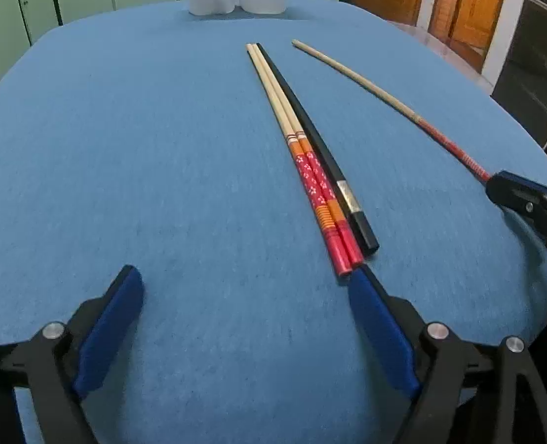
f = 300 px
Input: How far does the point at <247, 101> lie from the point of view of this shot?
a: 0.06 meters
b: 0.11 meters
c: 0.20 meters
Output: c
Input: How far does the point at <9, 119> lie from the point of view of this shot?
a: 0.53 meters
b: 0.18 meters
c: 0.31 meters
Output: b
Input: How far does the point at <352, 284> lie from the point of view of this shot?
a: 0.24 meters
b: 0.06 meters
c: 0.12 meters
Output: c
